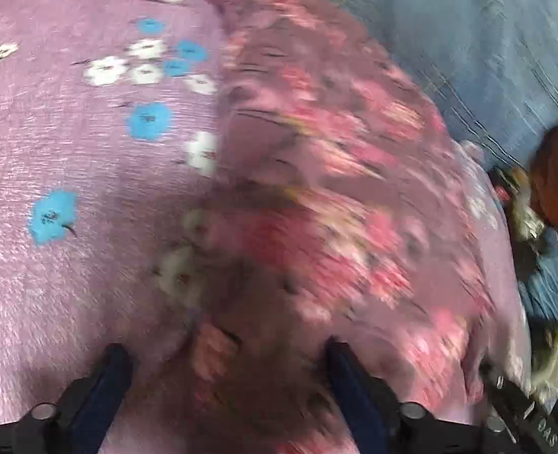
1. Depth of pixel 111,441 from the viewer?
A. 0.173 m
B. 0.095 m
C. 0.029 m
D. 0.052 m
B.
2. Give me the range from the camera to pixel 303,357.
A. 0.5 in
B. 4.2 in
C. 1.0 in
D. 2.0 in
B.
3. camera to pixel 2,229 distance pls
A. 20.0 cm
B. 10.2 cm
B.
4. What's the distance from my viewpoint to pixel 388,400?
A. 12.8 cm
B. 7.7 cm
B.
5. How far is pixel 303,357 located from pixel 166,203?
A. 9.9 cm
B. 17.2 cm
A.
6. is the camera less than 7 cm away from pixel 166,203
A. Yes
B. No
B.
